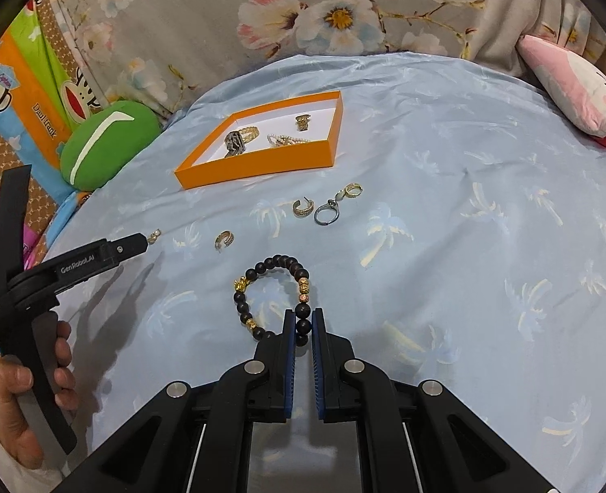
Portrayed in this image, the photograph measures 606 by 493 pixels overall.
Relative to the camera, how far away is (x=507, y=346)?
97 mm

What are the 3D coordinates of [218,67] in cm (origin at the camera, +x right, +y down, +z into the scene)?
(-23.8, -50.5, 54.8)

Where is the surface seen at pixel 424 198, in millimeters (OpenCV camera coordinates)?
(99, -40, 187)

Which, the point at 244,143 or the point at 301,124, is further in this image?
the point at 244,143

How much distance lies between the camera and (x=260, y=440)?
0.100 metres

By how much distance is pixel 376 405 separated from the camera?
0.191ft

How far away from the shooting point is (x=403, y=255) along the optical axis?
0.514ft

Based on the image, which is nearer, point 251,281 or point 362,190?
point 251,281

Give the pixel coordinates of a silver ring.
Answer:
(326, 215)

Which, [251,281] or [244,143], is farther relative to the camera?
[244,143]

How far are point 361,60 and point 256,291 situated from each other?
559 mm

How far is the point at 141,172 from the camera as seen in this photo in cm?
46.5

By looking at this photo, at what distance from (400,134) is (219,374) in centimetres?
29.5

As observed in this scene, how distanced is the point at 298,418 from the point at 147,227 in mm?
282

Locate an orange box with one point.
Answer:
(254, 166)

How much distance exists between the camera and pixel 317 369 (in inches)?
3.13

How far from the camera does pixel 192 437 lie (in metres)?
0.054

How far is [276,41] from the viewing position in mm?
487

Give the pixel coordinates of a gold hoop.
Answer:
(224, 241)

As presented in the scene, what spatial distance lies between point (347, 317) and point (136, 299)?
7.41 inches

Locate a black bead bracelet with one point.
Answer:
[279, 263]
